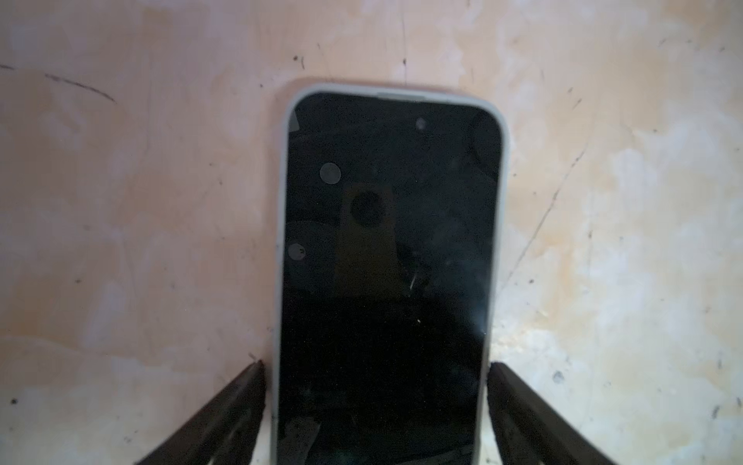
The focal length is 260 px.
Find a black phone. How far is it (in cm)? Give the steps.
Position in the image: (393, 170)
Opposite edges: (281, 273), (493, 286)
Size in the image = sqrt((493 - 281)**2 + (286 - 273)**2) = 212 px
True size ~ 7.5 cm
Depth = focal length * true size / size in the image = 260 * 7.5 / 212 = 9.2 cm
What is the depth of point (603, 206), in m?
0.102
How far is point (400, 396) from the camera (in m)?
0.094
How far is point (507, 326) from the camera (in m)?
0.102
